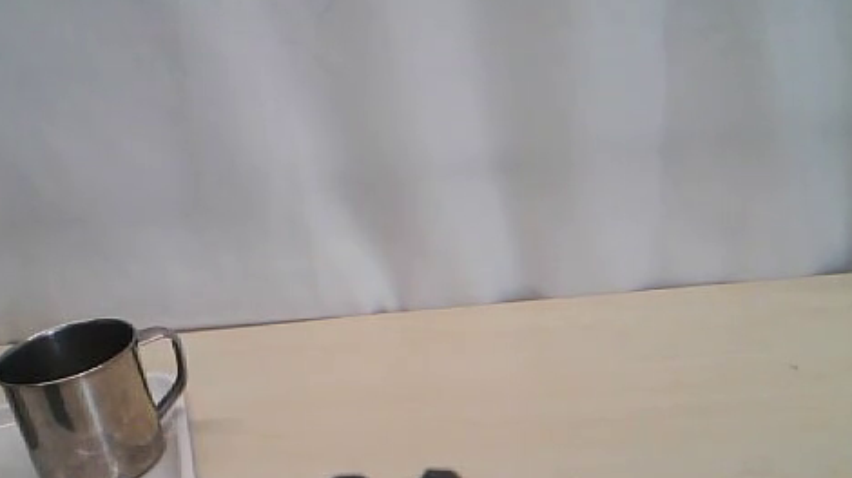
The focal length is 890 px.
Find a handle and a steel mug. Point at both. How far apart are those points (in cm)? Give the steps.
Handle: at (156, 334), depth ≈ 62.9 cm
Steel mug: at (71, 381), depth ≈ 52.3 cm
Offset in the image plane ≈ 3.7 cm
Depth offset = 62.9 - 52.3 = 10.6 cm
Distance = sqrt(offset in the image plane^2 + depth offset^2) = sqrt(3.7^2 + 10.6^2) = 11.2 cm
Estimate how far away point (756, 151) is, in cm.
70.2
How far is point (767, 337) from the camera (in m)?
0.649
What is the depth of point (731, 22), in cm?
65.9
